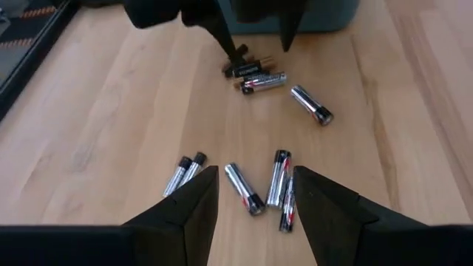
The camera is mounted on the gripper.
- end effector to the silvery battery at column 275, row 199 axial (centimetres): 6.5
- end effector to the silver-and-black battery at column 319, row 111 axial (centimetres): 11.9
- TCP correction for the silvery battery at column 275, row 199 (centimetres): 1.9 right; 5.7 down
- the silver-and-black battery at column 319, row 111 left or right of hand: right
